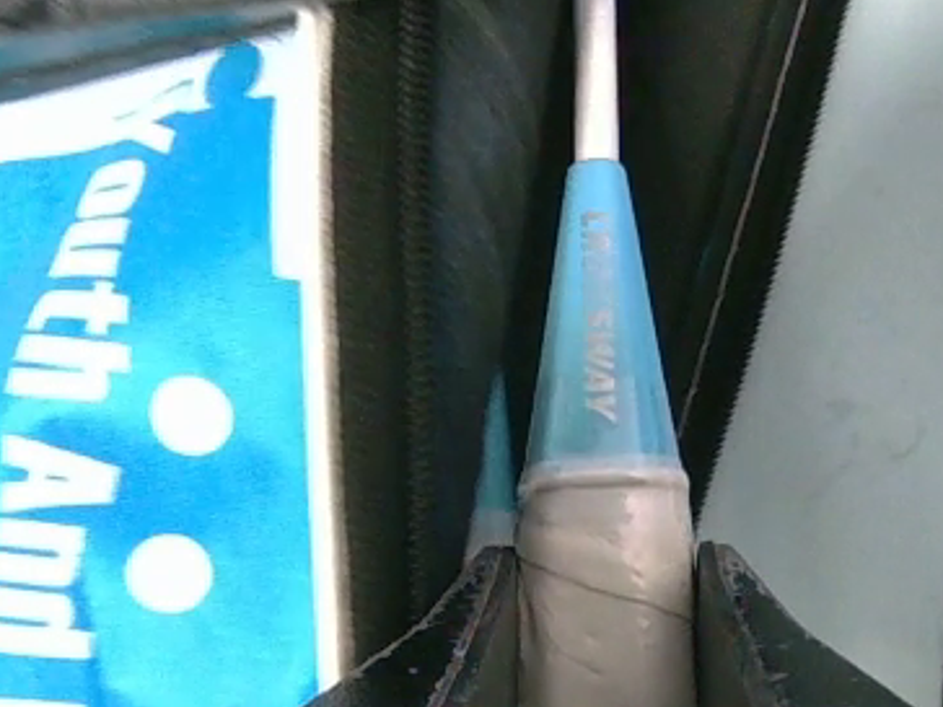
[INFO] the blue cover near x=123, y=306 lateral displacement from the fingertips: 7.3 centimeters to the left
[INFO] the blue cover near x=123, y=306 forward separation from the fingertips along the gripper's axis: 3.1 centimeters
